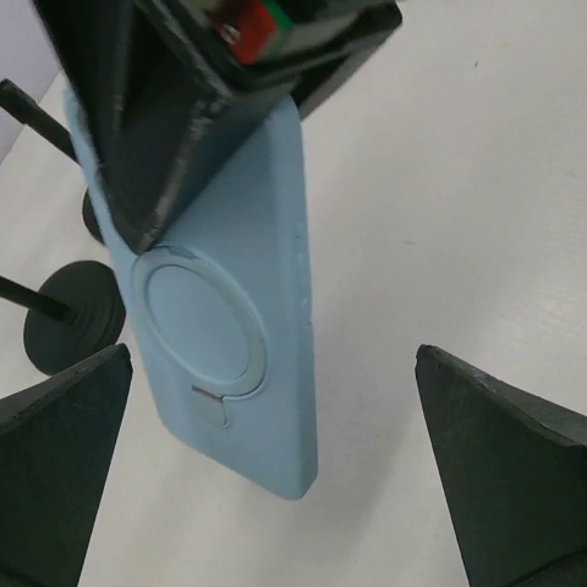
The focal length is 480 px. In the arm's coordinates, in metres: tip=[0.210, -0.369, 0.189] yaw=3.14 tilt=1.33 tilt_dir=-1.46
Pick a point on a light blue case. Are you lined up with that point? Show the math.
Light blue case: pixel (217, 299)
Going straight down, the gripper lands at: (272, 356)
Offset right in the picture ≈ -0.007 m
Offset up in the picture ≈ 0.012 m
Picture right, in the arm's axes = (cos(yaw), sin(yaw)) = (cos(3.14), sin(3.14)) = (-1.000, 0.002)
Picture up, in the arm's axes = (-sin(yaw), cos(yaw)) = (-0.002, -1.000)
Move = offset right * picture right + offset up * picture up = -0.007 * (-1.000, 0.002) + 0.012 * (-0.002, -1.000) = (0.007, -0.012) m
New position = tip + move = (0.210, -0.369) + (0.007, -0.012) = (0.217, -0.381) m
Length of the move = sqrt(0.007^2 + (-0.012)^2) = 0.014 m
Lined up (within 0.02 m)? 0.014 < 0.02, so yes
